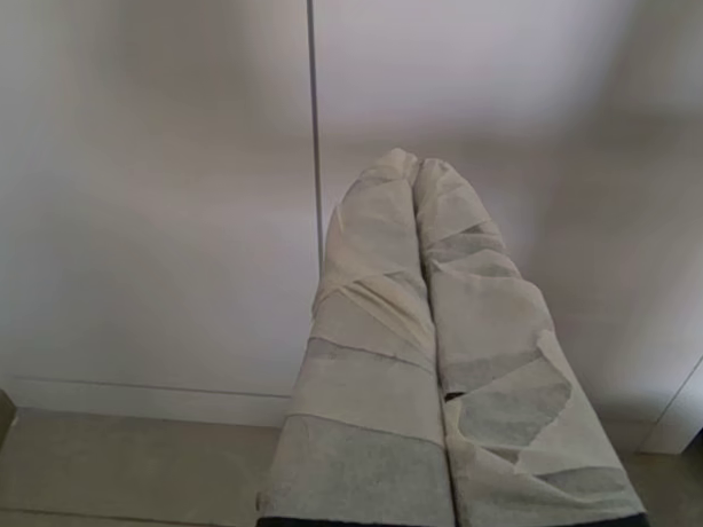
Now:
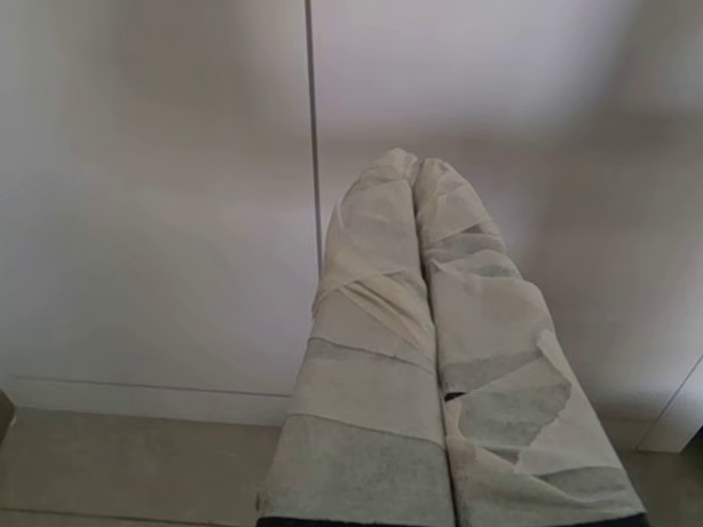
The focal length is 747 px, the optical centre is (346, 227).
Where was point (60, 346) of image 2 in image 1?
[61, 347]
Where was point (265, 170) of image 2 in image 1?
[265, 170]
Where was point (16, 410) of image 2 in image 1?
[17, 411]
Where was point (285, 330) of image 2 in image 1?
[286, 331]
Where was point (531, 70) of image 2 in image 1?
[531, 71]
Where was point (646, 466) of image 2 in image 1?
[646, 467]
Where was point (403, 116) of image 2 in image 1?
[403, 117]
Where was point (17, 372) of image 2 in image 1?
[19, 373]
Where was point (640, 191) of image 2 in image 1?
[640, 192]
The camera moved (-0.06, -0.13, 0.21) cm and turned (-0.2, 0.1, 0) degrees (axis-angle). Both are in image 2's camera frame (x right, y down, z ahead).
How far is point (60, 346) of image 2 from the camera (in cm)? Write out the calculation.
Match in image 1: (61, 347)
Lens distortion: small
Without the rotation = (61, 347) rotated by (0.2, -0.1, 0) degrees = (60, 344)
Disparity in y = 344 - 346 = -2 px, too small to triangulate
Estimated depth ≈ 96.5 cm
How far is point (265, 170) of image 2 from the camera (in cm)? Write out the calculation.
Match in image 1: (265, 170)
Lens distortion: small
Without the rotation = (265, 170) rotated by (0.2, -0.1, 0) degrees = (264, 167)
Disparity in y = 167 - 170 = -3 px, too small to triangulate
Estimated depth ≈ 67.7 cm
